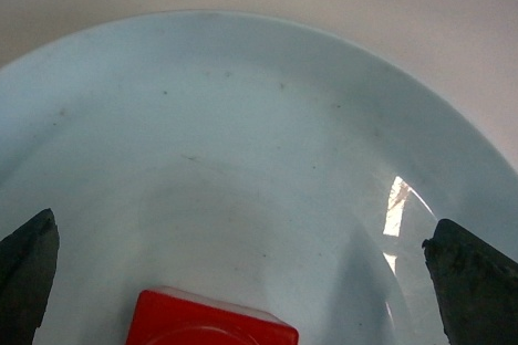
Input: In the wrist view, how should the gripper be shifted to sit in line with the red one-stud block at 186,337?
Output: Left: 13 mm / down: 26 mm
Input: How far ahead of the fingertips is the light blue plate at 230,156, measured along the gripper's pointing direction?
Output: Approximately 31 mm
